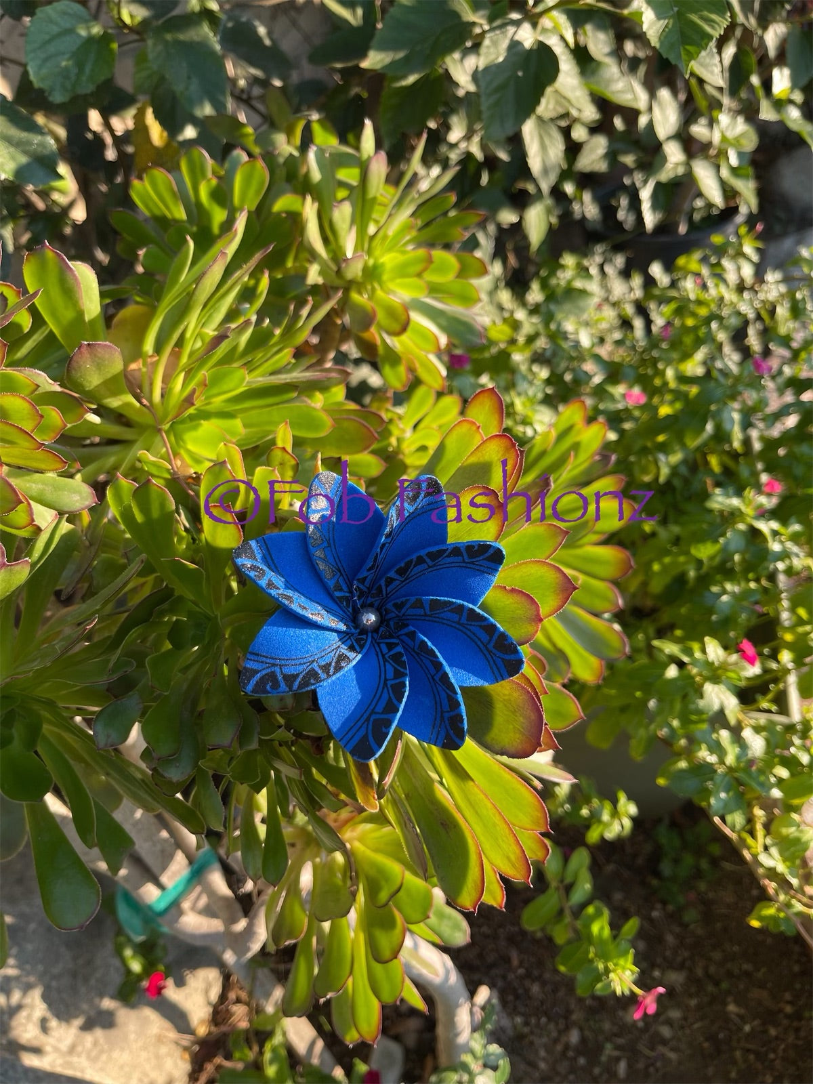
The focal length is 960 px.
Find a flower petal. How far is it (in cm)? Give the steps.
Pixel: (341, 531)
Opposite edges: (337, 475), (348, 610)
Size in the image = sqrt((348 - 337)**2 + (610 - 475)**2) = 135 px
True size ~ 4.9 cm
Distance from the camera = focal length * true size / size in the image = 960 * 4.9 / 135 = 34.8 cm
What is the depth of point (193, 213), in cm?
53.6
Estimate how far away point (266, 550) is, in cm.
33.6
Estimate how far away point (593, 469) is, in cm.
53.3
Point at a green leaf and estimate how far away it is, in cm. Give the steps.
Pixel: (444, 835)
Opposite edges: (406, 744), (474, 908)
Size in the image = sqrt((474 - 406)**2 + (908 - 744)**2) = 178 px
True size ~ 7.1 cm
Distance from the camera = focal length * true size / size in the image = 960 * 7.1 / 178 = 38.3 cm
